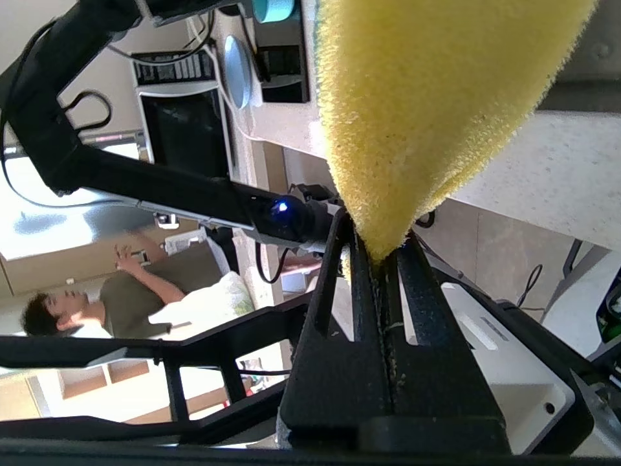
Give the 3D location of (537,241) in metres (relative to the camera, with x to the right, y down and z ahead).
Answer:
(0.778, 0.031, 1.385)

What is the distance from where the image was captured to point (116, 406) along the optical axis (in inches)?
146.65

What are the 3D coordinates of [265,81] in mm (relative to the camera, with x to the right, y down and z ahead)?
(-114, -384, 1068)

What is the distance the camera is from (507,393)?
0.373m

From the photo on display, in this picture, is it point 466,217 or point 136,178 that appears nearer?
point 136,178

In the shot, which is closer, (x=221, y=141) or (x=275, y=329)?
(x=275, y=329)

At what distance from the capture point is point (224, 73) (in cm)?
129.0

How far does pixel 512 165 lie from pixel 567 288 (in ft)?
2.718

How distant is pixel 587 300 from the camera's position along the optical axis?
98.4 centimetres

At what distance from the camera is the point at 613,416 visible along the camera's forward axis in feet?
1.247

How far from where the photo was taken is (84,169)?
0.531 meters

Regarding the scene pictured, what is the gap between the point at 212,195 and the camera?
59.4 centimetres

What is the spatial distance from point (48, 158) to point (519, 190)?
532 millimetres

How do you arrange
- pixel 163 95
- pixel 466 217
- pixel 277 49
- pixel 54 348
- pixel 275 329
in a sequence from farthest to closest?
1. pixel 466 217
2. pixel 163 95
3. pixel 277 49
4. pixel 275 329
5. pixel 54 348

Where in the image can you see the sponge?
(432, 98)

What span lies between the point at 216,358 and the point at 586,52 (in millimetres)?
555

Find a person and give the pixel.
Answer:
(102, 304)

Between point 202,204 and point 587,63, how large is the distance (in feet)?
1.739

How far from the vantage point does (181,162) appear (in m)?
1.499
